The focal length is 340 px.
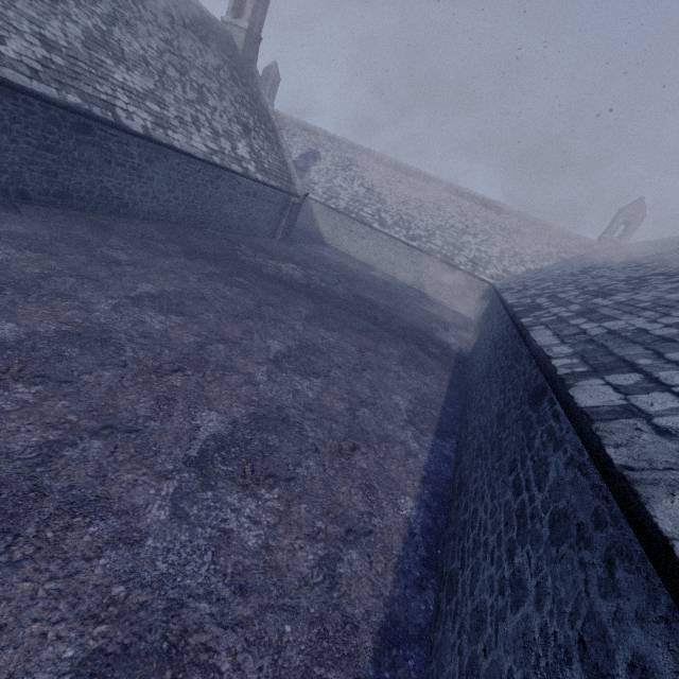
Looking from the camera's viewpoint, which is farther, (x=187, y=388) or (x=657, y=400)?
(x=187, y=388)

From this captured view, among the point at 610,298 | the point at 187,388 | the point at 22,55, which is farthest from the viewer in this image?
the point at 22,55

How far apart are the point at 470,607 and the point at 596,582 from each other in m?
1.61

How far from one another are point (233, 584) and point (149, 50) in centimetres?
1705

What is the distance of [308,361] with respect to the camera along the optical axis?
321 inches

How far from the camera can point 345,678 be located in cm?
300

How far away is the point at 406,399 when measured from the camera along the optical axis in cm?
854

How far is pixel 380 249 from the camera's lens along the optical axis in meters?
28.4

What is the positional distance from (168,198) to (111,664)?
14.3 meters

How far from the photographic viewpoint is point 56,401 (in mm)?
4285

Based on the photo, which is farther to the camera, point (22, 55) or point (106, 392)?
point (22, 55)

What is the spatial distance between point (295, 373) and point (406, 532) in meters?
3.77

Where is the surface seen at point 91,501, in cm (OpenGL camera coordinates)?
(-250, -163, -343)

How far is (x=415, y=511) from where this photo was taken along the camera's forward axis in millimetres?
5176

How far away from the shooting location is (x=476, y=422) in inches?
270

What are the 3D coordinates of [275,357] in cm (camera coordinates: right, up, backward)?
(-145, -40, -767)

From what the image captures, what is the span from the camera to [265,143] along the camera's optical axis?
1872cm

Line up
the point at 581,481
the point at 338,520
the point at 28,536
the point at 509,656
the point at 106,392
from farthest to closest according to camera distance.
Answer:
the point at 106,392 > the point at 338,520 > the point at 28,536 > the point at 581,481 > the point at 509,656

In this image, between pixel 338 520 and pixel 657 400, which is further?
pixel 338 520

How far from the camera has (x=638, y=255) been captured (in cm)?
1552

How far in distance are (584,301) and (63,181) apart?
14.4m

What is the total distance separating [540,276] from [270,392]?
57.2ft

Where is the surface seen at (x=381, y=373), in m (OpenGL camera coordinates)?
(1.15, -0.94, -9.30)
